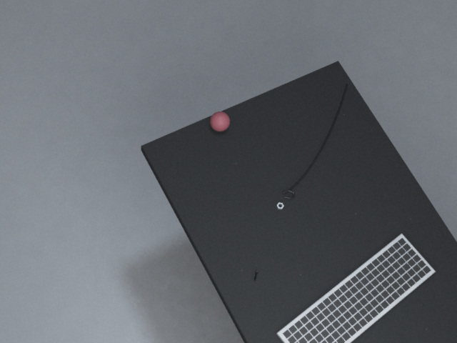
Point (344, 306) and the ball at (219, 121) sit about 58 centimeters from each other.
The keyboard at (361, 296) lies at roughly 208 centimeters from the camera.
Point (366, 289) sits 210 centimeters from the camera.
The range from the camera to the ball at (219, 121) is 220 centimeters.
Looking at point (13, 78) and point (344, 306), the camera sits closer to point (344, 306).
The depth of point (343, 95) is 233 centimeters.
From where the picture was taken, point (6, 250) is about 289 centimeters away.
